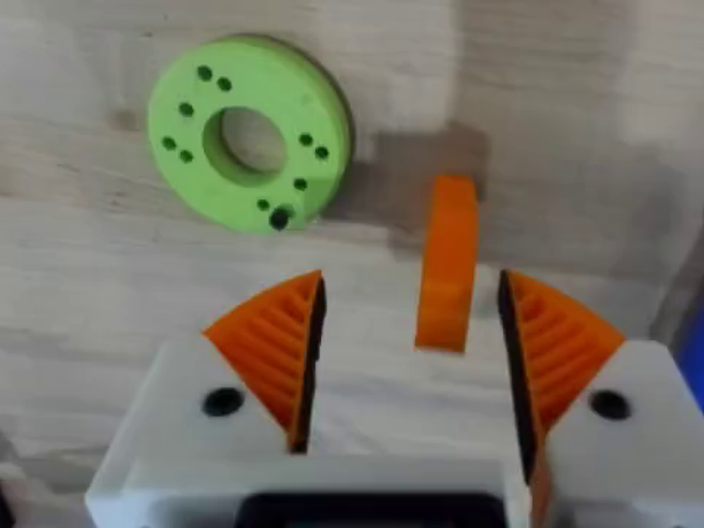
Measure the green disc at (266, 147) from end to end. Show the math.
True span ≈ 8.5 cm
Endpoints: (170, 66), (329, 199)
Apparent span = √((329 − 170)² + (199 − 66)²) = 207 px
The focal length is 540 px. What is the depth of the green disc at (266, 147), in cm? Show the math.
Depth = focal length × true span ÷ apparent span = 540 × 8.5 ÷ 207 = 22.2 cm
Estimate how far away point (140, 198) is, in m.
0.277
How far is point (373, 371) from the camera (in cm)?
32.9
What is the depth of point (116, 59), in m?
0.240
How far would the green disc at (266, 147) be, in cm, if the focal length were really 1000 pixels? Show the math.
Depth = focal length × true span ÷ apparent span = 1000 × 8.5 ÷ 207 = 41.1 cm
